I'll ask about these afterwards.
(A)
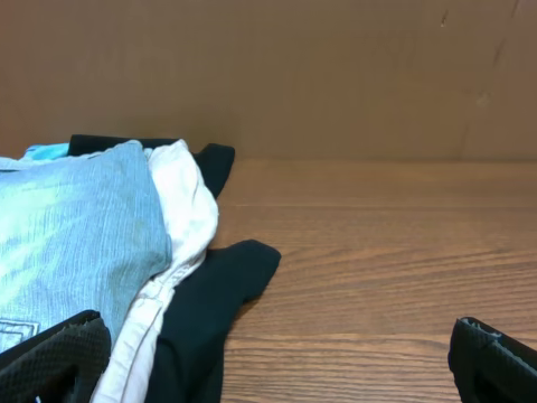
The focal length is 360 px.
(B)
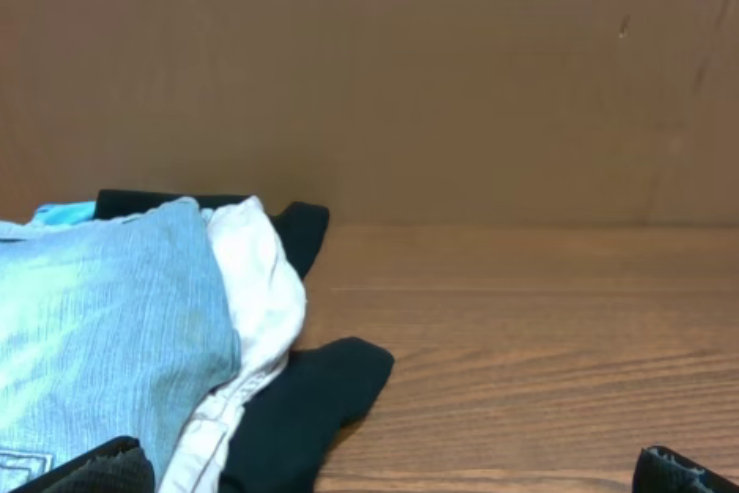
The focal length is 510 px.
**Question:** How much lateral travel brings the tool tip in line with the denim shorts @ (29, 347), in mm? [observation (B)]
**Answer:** 199 mm left, more or less.

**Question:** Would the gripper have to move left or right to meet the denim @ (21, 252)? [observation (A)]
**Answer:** Left, that's it.

